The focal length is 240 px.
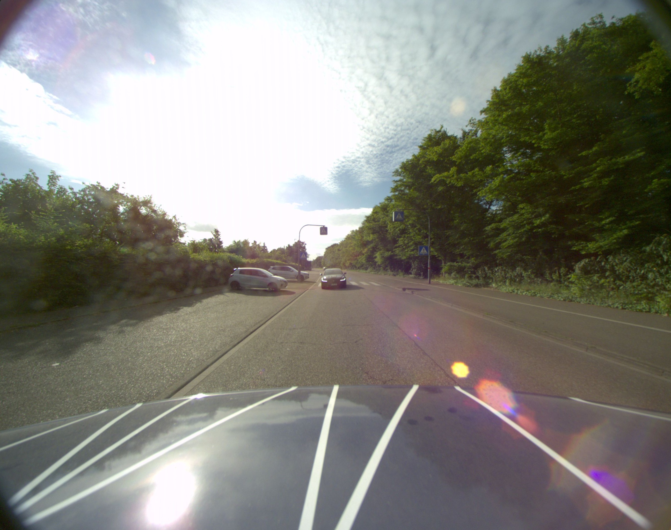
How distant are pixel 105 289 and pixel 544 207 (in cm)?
2117

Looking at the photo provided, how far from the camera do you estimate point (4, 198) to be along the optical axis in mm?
10243

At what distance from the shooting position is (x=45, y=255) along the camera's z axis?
23.8ft

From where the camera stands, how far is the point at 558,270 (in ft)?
36.2

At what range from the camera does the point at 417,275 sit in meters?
28.7

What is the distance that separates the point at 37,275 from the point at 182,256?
6294mm

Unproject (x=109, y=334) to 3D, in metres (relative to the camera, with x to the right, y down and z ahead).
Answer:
(-5.58, 1.65, 5.80)

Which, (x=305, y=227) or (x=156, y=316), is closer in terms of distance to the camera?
(x=156, y=316)

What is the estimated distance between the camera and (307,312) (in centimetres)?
903

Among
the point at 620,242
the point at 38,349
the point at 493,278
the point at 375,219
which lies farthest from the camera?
the point at 375,219

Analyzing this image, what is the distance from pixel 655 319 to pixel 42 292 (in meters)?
17.7

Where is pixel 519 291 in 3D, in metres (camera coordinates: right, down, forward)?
(9.05, 1.17, 11.67)

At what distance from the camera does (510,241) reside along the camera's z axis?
12.9m

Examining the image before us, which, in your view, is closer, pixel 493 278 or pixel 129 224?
pixel 493 278

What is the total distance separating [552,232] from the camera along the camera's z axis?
12.5m

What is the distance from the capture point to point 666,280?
287 inches

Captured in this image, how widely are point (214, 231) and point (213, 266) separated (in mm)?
68851

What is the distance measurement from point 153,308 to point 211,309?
2295mm

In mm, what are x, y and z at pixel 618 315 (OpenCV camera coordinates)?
(8561, 1453, 7159)

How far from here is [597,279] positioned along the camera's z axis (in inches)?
366

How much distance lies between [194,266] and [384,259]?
2854 centimetres

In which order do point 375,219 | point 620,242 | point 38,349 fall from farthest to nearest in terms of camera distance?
point 375,219, point 620,242, point 38,349
